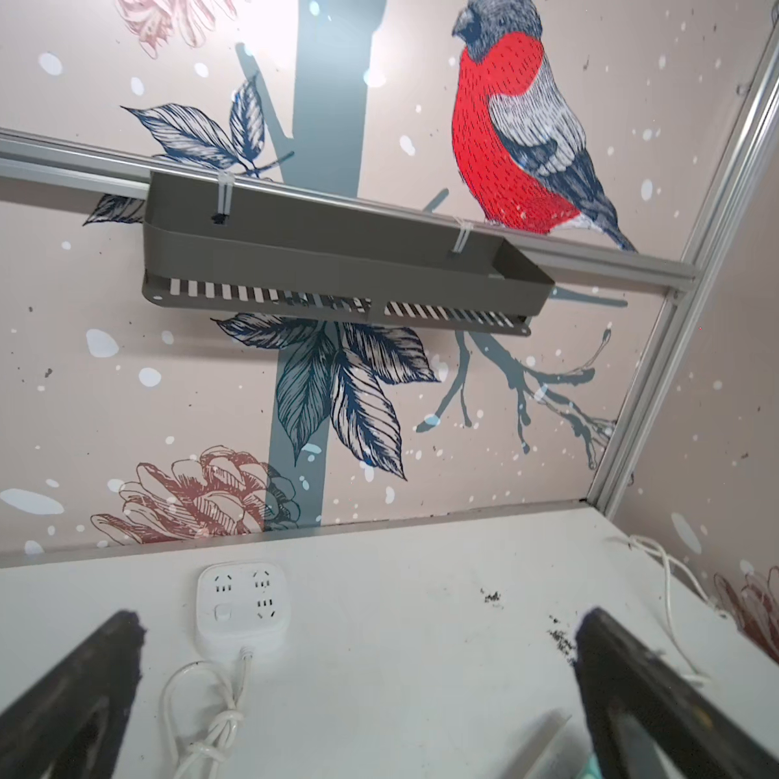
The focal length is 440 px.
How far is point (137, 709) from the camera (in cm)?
39.0
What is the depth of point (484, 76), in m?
0.525
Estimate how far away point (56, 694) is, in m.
0.070
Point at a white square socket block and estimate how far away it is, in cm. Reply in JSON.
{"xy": [244, 591], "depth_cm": 48.7}
